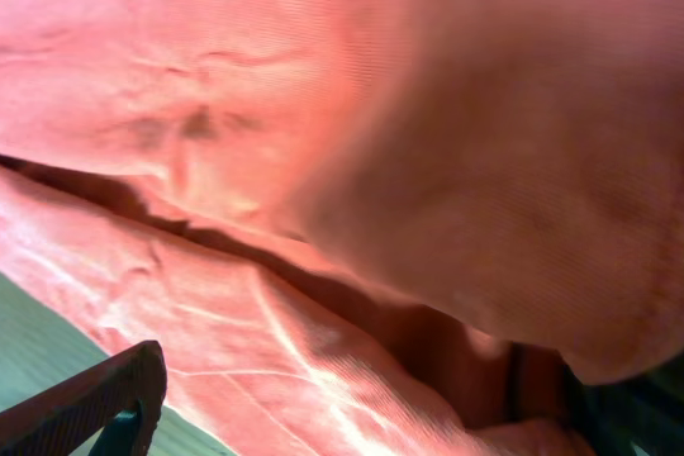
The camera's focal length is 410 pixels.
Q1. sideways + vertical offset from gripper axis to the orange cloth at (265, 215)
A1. Left 29 millimeters, then up 26 millimeters.

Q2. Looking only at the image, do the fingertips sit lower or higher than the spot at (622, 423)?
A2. Higher.

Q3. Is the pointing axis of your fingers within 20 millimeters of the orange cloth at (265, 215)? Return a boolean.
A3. False

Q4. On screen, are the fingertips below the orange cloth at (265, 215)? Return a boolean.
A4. True.

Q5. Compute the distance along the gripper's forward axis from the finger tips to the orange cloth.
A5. 35 millimeters.

